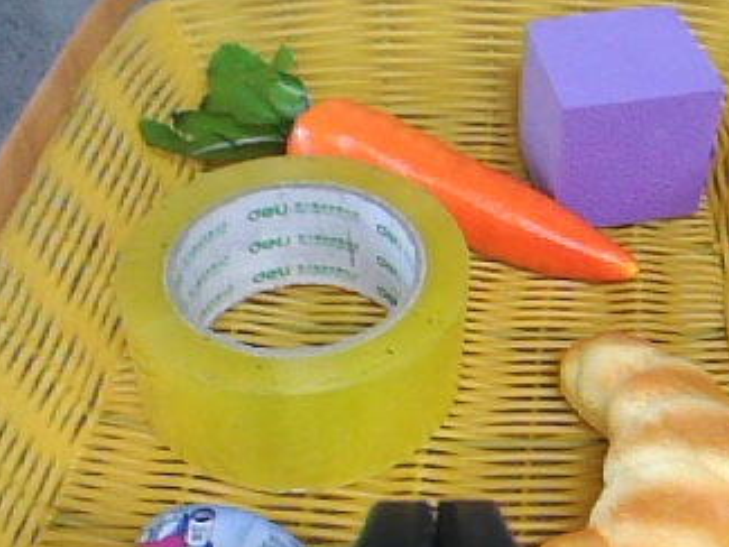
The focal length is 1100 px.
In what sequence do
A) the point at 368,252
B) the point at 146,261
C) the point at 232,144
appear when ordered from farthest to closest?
1. the point at 232,144
2. the point at 368,252
3. the point at 146,261

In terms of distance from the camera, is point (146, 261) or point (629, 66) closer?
point (146, 261)

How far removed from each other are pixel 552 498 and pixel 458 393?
2.09 inches

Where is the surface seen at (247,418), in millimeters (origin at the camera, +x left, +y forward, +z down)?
(34, 320, 42)

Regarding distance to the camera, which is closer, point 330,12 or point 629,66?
point 629,66

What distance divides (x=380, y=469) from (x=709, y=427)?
103 mm

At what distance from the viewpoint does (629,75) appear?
39.6 cm

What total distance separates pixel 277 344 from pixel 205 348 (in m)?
0.070

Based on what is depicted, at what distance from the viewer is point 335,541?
1.097 ft

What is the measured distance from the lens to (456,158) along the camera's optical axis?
0.414m

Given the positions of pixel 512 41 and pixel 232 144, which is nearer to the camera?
pixel 232 144

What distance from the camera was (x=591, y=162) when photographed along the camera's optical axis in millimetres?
403

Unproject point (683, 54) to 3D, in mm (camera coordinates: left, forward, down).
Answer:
(-117, 403, -80)

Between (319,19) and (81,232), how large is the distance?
5.80 inches

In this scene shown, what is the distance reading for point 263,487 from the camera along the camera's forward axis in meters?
0.344

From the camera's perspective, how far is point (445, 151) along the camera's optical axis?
1.364 feet

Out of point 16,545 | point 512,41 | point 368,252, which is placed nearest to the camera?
point 16,545

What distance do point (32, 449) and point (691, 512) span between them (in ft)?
0.631

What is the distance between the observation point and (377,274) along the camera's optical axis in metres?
0.390

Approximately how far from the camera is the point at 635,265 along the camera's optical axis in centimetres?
39.2

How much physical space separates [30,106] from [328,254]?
11.1cm

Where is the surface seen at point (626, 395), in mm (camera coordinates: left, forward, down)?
(-79, 328, 37)

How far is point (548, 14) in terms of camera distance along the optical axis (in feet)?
1.520
